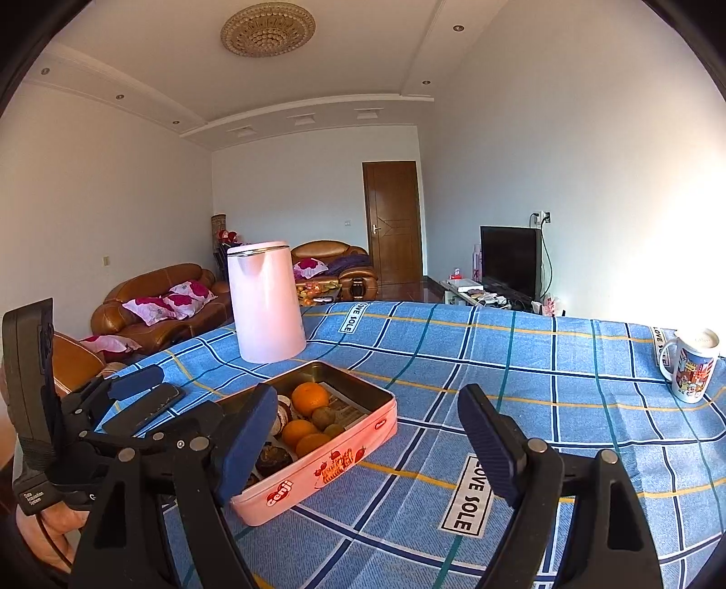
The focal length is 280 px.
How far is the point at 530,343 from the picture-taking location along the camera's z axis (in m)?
0.400

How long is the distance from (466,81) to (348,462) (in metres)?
3.094

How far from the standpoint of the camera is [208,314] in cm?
229.6

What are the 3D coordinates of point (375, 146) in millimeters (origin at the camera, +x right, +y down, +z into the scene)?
(137, -2689, 3960)

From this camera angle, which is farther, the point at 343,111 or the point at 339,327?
the point at 343,111

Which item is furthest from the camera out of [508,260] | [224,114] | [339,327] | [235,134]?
[235,134]

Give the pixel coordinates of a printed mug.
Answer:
[692,365]

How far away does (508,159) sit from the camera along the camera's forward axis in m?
1.701

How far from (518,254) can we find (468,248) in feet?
4.135

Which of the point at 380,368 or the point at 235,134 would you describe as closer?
the point at 380,368

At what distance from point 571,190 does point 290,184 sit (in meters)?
3.958

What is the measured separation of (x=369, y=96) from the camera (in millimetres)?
2888

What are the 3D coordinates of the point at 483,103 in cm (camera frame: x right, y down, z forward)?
(102.4, -183.6, 178.2)

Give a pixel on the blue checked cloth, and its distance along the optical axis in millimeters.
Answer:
[545,385], 328 millimeters

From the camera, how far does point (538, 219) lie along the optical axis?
1.459 metres

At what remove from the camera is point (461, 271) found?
10.085ft

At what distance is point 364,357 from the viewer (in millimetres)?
478

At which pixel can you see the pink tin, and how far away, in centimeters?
(318, 471), 21.5 centimeters

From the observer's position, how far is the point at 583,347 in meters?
0.351

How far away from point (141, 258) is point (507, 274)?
12.174 feet
